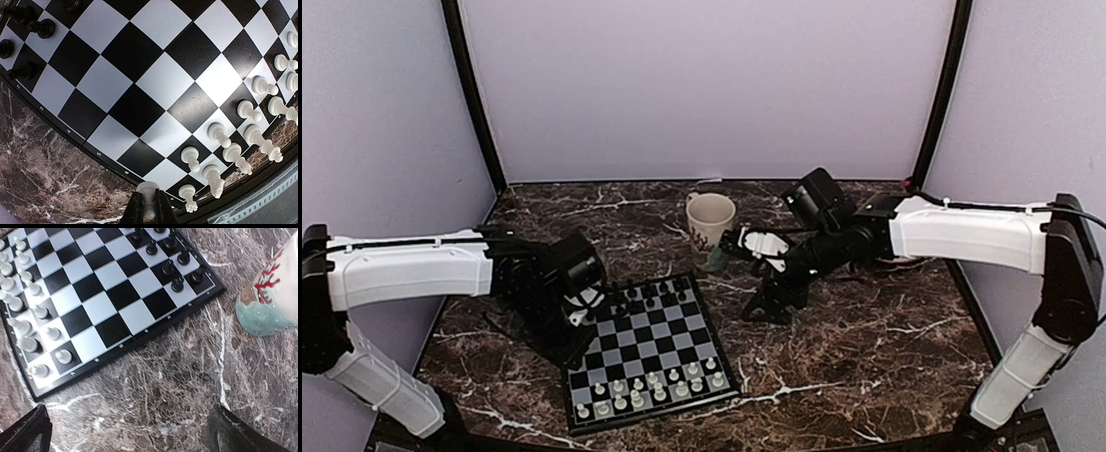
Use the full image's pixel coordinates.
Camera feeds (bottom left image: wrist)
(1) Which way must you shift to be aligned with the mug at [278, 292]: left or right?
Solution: right
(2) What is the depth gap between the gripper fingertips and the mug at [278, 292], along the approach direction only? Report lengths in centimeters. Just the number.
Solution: 8.0
